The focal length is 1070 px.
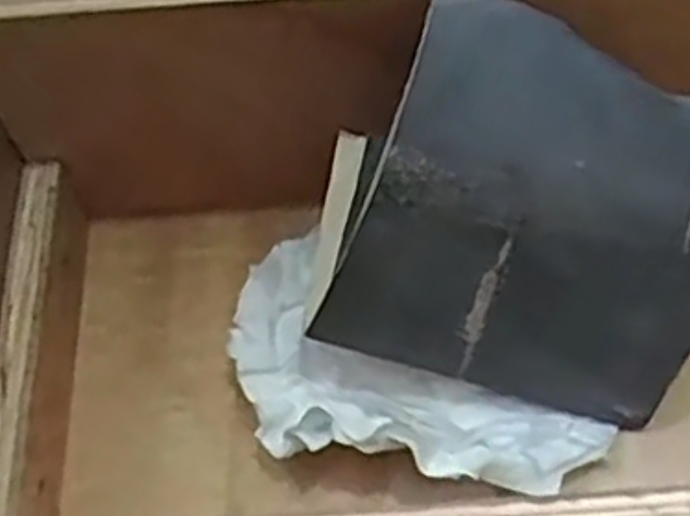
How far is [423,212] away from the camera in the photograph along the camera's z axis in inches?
15.93

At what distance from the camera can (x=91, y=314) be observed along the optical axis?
1.753ft

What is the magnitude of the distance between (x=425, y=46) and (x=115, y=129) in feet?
0.593

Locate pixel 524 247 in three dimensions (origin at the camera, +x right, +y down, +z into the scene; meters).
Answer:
(0.070, -0.004, 0.414)

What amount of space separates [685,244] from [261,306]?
0.626ft

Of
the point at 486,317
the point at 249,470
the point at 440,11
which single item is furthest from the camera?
the point at 249,470

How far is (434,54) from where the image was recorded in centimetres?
39.1

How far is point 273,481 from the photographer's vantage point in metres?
0.488

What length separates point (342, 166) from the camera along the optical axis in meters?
0.493

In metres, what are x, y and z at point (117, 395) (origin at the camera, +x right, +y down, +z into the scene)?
(-0.108, 0.065, 0.515)

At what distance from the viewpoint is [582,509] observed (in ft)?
1.048

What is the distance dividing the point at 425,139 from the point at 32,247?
200 mm

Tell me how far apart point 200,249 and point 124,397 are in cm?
8.3

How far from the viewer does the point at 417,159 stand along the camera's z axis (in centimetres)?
39.6

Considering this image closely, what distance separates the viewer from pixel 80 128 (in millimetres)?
502

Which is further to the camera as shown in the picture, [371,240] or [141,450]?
[141,450]

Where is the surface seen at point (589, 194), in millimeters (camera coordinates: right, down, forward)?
(95, -25, 409)

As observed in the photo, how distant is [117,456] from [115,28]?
196mm

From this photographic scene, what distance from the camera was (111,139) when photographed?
51.0 centimetres

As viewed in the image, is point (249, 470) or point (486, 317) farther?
point (249, 470)

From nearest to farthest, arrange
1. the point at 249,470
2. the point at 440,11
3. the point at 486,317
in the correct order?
the point at 440,11 < the point at 486,317 < the point at 249,470

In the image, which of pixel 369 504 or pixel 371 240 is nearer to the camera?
pixel 371 240

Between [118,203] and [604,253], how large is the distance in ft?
0.853
